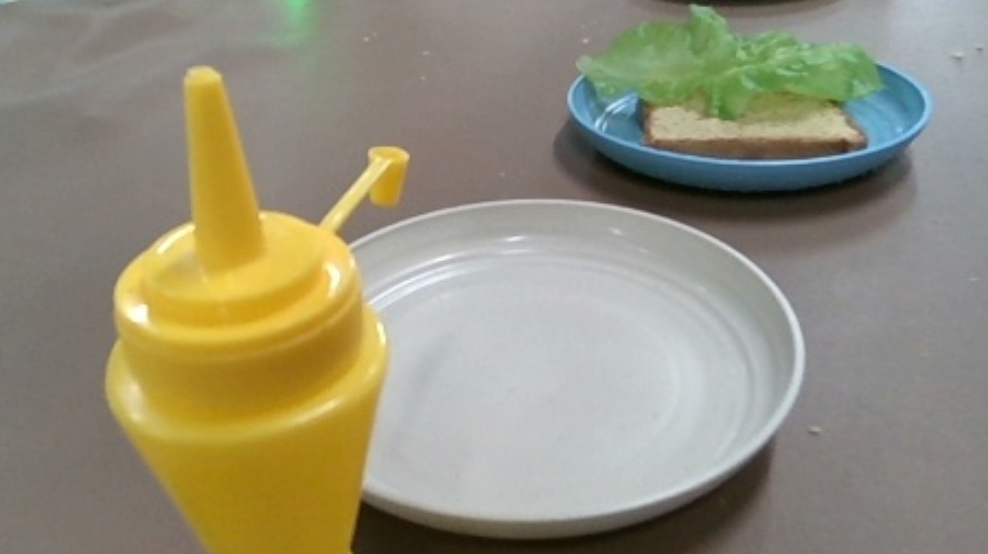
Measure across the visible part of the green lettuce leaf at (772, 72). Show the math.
Actual size ≈ 15.3 cm
Endpoints: (611, 44), (872, 90)
Apparent size = √((872 − 611)² + (90 − 44)²) = 265 px
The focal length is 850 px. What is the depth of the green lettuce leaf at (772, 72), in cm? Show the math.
Depth = focal length × actual size / apparent size = 850 × 15.3 / 265 = 49.1 cm
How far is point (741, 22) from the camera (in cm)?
68.5
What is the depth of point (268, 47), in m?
0.74
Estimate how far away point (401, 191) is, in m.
0.48
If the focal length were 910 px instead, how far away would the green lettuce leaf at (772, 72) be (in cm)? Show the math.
Depth = focal length × actual size / apparent size = 910 × 15.3 / 265 = 52.5 cm
